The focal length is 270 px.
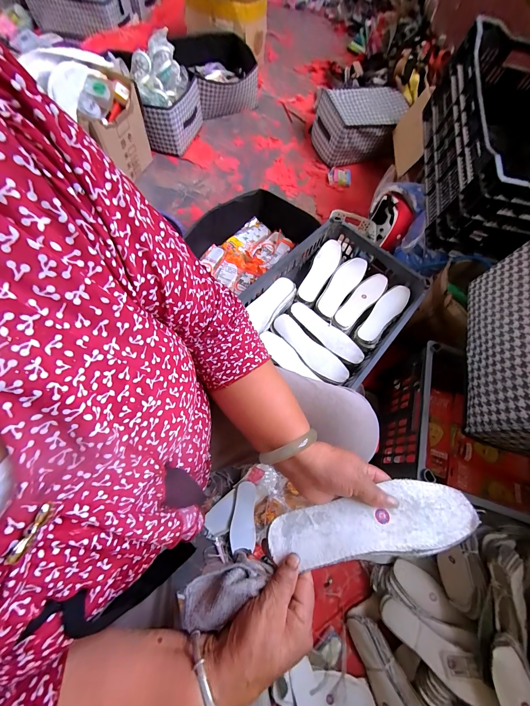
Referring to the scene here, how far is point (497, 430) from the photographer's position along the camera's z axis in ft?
1.719

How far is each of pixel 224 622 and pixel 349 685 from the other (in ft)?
1.982

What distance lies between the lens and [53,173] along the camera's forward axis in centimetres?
13.6

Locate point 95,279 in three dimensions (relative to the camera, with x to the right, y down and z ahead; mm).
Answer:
(-103, -45, 164)

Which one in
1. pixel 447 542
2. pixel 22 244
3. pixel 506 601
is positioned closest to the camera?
pixel 22 244

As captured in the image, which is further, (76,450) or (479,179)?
(479,179)

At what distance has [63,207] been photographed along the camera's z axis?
0.470 feet

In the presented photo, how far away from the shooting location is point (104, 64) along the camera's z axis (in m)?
1.057

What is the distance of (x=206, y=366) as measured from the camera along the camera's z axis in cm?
32.0

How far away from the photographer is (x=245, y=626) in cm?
24.2

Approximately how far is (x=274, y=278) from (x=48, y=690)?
72.2cm

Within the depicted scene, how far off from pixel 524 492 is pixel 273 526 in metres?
0.845

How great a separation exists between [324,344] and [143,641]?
607 mm

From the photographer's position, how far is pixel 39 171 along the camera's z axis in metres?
0.133

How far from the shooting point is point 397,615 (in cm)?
60.8

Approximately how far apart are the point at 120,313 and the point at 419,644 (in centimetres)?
87.9

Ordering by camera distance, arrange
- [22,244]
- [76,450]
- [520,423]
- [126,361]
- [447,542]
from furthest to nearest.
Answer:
[520,423] → [447,542] → [126,361] → [76,450] → [22,244]

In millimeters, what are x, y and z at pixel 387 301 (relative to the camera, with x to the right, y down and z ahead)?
(347, -146, 765)

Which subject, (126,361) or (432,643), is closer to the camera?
(126,361)

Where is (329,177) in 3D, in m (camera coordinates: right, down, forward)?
(0.305, -0.825, 1.267)

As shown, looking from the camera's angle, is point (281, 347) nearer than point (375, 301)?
Yes

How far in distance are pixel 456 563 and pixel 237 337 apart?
2.378ft

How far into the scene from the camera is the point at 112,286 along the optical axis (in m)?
0.174
